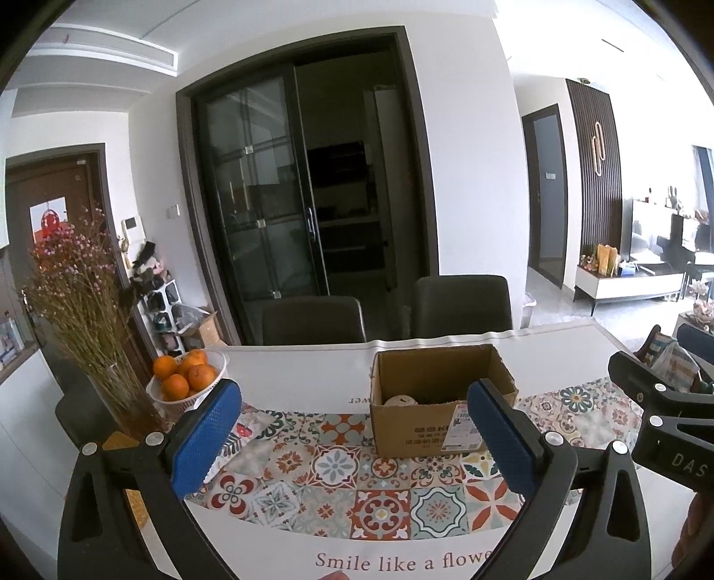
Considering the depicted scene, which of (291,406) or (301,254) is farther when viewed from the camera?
(301,254)

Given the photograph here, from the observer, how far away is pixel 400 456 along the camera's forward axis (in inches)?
17.65

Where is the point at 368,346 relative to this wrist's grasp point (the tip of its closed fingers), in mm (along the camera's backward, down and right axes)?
(-701, 96, 46)

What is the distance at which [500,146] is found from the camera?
1221mm

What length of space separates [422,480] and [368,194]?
127.67 inches

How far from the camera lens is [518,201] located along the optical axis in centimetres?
134.2

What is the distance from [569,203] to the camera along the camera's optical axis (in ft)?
6.855

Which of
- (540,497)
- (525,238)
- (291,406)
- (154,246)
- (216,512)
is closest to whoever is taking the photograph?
(540,497)

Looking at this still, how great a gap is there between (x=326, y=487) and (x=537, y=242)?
4.011 metres

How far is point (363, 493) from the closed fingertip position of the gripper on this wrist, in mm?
393

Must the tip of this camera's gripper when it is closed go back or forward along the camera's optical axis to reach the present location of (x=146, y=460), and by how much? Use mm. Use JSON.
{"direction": "back", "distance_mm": 75}

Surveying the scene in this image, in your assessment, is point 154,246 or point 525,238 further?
point 154,246

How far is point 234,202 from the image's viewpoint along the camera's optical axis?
1648mm

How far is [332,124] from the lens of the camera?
280.4cm

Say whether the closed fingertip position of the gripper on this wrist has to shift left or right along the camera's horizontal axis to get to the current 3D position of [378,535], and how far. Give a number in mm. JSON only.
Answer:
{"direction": "right", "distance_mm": 38}

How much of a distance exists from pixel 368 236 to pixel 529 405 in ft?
10.138

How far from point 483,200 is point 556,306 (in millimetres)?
1703

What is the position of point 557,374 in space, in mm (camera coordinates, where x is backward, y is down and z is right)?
(-551, 183, 526)

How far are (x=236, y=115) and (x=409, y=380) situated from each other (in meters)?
1.870

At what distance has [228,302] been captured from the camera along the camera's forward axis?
1.940m

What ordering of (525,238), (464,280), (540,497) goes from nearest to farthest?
(540,497)
(464,280)
(525,238)

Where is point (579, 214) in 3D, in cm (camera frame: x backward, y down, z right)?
(-195.4, -89.3, 227.4)

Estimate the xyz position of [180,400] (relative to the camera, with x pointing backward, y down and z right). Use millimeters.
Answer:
(-545, 237, -424)

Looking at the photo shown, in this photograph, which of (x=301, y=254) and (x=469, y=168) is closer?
(x=469, y=168)

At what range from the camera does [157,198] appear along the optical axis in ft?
5.104

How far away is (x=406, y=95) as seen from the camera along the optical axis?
1.229 meters

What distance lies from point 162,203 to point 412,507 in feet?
7.278
